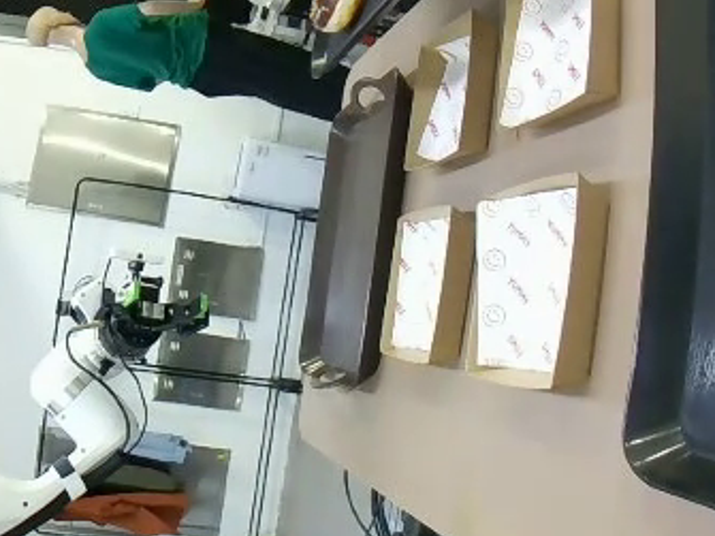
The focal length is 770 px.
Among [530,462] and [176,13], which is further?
[176,13]

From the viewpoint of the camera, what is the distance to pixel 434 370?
0.737 metres

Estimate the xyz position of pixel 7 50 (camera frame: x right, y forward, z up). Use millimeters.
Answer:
(-2009, 4133, 1328)

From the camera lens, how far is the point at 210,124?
4402 mm

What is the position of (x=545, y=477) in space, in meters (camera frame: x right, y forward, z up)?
(0.134, 0.524, -0.144)

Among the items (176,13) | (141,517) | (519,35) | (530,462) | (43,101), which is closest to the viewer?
(530,462)

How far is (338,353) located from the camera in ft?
3.297

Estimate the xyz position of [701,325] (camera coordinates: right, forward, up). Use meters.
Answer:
(0.188, 0.397, -0.027)

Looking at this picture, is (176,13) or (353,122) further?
(176,13)

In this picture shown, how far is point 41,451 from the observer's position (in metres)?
3.853

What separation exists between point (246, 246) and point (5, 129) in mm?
1549

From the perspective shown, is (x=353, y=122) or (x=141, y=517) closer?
(x=353, y=122)

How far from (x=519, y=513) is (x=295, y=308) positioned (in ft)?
12.734

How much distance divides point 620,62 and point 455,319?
27.8cm

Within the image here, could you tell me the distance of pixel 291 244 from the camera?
174.94 inches

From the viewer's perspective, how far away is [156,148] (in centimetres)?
429.7

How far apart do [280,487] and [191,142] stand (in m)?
2.034

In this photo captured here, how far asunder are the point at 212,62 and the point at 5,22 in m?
2.116

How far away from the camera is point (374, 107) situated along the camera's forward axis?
102.5cm

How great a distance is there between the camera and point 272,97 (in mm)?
3105

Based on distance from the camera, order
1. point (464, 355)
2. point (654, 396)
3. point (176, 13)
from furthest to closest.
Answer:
point (176, 13) > point (464, 355) > point (654, 396)

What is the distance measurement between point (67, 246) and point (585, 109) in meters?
3.928

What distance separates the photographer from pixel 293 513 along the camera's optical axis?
397.2 centimetres
